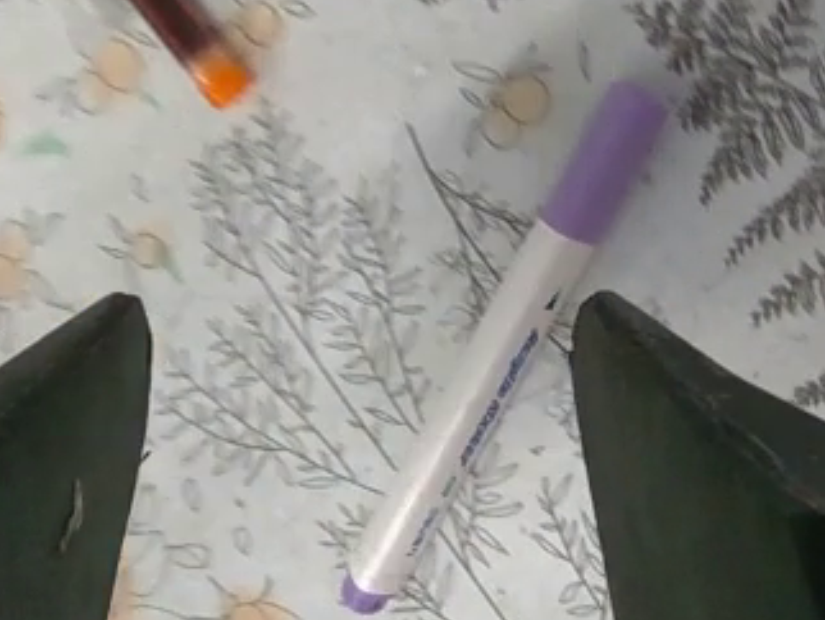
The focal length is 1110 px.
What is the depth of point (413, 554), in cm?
23.9
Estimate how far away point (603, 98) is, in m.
0.220
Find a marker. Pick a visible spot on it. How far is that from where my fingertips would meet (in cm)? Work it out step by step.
Where the fingertips would meet: pixel (358, 318), depth ≈ 14.9 cm
Marker: pixel (621, 131), depth ≈ 21.6 cm
Ahead = object depth - fingertip depth = 21.6 - 14.9 = 6.7 cm
Right of the fingertips ≈ 5.1 cm
Down from the fingertips ≈ -2.8 cm
Total distance = √(ahead² + right² + down²) = √(6.7² + 5.1² + (-2.8)²) = 8.9 cm
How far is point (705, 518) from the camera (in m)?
0.090
